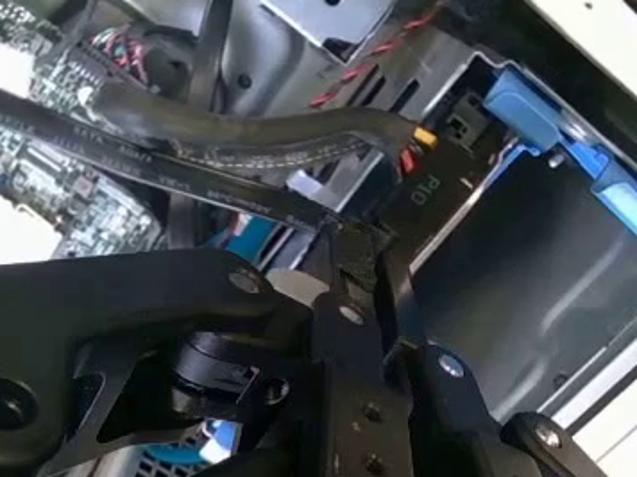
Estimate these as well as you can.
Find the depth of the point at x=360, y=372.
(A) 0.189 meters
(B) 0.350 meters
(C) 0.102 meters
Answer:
C
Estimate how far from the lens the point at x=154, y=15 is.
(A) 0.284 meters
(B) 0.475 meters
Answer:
A
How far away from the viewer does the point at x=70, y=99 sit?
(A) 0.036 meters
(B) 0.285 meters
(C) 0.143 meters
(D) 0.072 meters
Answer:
B
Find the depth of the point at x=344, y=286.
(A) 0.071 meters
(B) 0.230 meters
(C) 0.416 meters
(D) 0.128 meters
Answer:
D
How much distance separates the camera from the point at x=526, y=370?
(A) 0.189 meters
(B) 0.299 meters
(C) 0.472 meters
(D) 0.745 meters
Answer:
A
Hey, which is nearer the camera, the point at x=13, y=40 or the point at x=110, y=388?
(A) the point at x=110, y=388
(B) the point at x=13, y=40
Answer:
A
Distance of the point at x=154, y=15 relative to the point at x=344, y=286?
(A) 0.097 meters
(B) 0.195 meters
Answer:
B
